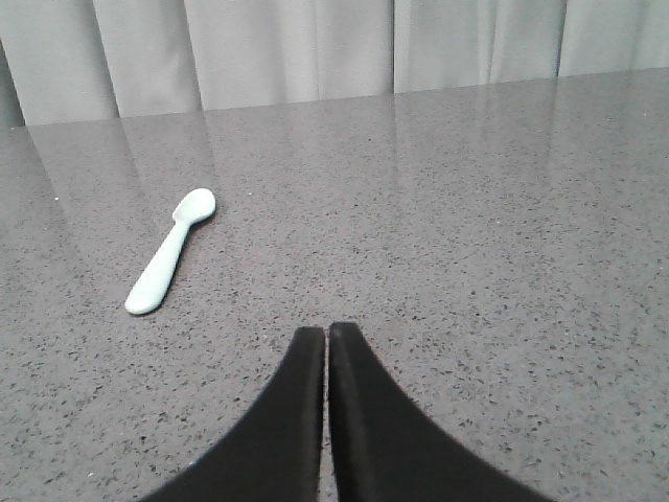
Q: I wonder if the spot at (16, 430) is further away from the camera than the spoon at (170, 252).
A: No.
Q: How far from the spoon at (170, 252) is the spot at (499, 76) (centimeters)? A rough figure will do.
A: 56 centimeters.
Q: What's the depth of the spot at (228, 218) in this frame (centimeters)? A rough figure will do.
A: 42 centimeters.
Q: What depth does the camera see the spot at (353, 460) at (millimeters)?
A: 76 millimeters.
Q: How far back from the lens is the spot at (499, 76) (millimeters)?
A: 729 millimeters.
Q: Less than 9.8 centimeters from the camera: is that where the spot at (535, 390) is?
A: No.
